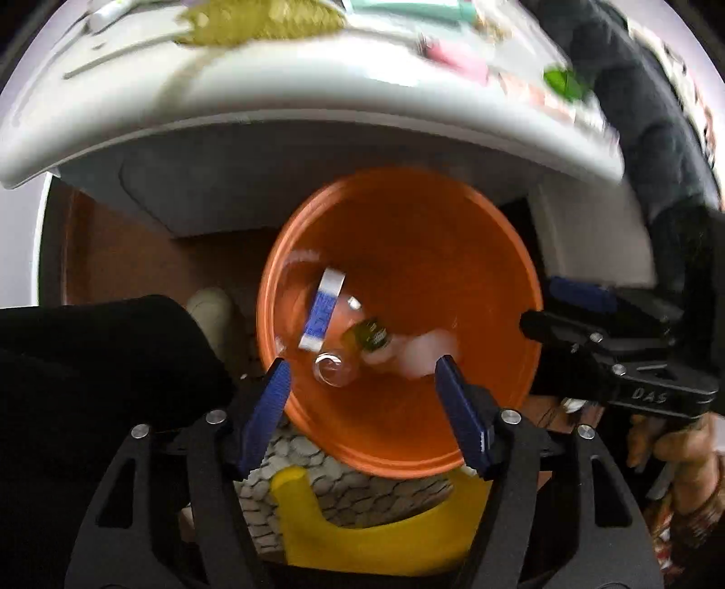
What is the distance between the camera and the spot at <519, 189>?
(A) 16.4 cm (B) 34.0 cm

(B) 34.0 cm

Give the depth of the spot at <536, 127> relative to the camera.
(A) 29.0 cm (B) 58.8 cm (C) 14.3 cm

(C) 14.3 cm

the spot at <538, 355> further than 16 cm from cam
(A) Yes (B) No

(A) Yes

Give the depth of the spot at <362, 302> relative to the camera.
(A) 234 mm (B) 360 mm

(B) 360 mm

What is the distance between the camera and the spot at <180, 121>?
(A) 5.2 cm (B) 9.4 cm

(B) 9.4 cm

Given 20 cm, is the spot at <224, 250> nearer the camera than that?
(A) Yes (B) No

(B) No

